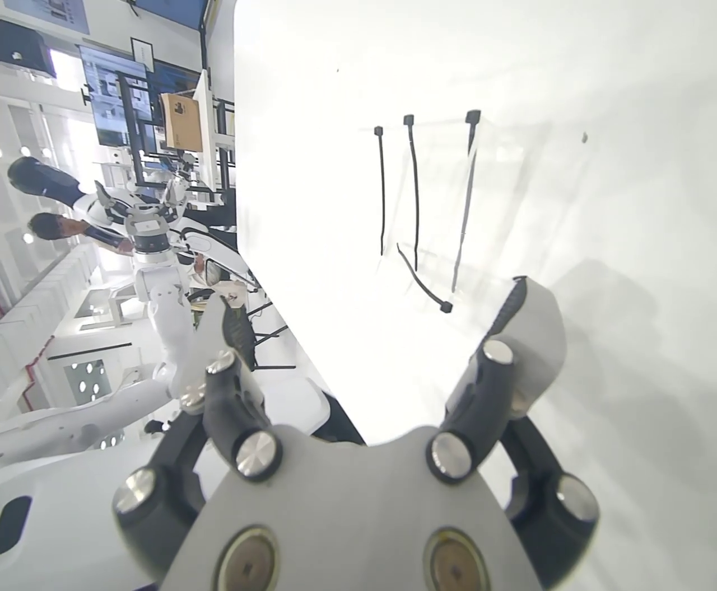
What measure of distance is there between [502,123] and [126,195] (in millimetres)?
2065

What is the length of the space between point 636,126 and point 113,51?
19.454ft

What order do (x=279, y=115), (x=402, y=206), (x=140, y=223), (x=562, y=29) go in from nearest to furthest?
(x=562, y=29) → (x=402, y=206) → (x=279, y=115) → (x=140, y=223)

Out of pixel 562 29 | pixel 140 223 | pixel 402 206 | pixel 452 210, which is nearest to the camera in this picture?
pixel 562 29

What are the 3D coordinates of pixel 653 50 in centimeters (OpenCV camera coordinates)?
(10.4, -8.3, 9.0)

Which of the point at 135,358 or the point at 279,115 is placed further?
the point at 135,358

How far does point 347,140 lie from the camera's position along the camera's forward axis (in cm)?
25.3

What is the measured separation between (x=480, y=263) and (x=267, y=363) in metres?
3.924

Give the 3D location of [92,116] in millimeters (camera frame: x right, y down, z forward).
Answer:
(-4209, -2546, 3809)

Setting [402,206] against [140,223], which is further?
[140,223]

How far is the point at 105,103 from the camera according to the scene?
349.4 cm

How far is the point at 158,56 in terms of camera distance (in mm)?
3764

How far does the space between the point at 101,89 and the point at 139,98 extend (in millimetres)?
617

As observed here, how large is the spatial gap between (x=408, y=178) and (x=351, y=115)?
10.7cm

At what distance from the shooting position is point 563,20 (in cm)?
10.9

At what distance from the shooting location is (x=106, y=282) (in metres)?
4.512

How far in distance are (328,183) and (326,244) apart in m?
0.070

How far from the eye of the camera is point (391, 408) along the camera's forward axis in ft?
0.760

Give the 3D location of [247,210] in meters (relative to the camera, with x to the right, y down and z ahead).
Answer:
(-0.296, -0.183, 0.642)

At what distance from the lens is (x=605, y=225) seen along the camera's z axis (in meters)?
0.108

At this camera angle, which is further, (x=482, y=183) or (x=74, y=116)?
(x=74, y=116)

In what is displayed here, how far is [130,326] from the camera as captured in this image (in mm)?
4381

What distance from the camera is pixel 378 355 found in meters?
0.242
